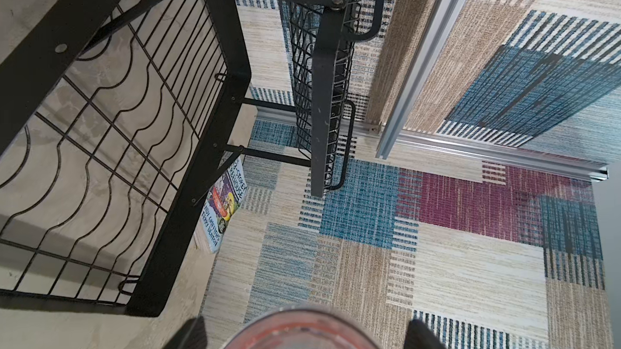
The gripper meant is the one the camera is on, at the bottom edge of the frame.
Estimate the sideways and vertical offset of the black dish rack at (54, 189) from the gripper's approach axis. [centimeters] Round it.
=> left: 24 cm, then down: 5 cm
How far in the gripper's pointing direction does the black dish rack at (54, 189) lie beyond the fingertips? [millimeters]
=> 178 mm
